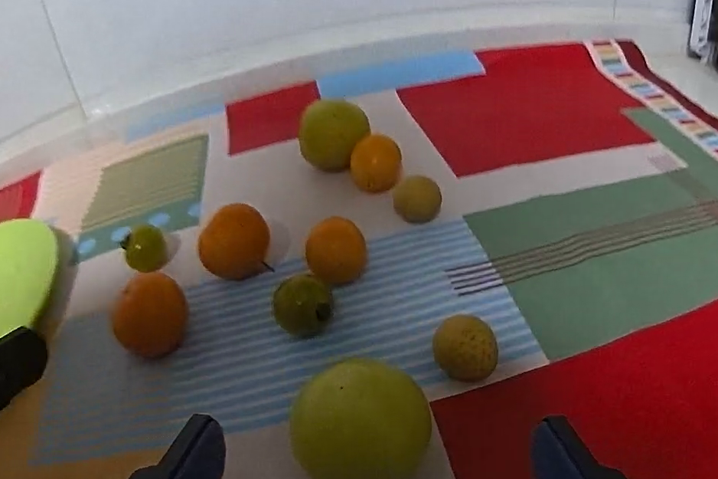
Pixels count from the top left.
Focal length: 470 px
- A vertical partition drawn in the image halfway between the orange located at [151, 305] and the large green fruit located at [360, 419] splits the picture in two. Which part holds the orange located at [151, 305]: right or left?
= left
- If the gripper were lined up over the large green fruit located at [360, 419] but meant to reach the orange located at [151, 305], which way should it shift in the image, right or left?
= left
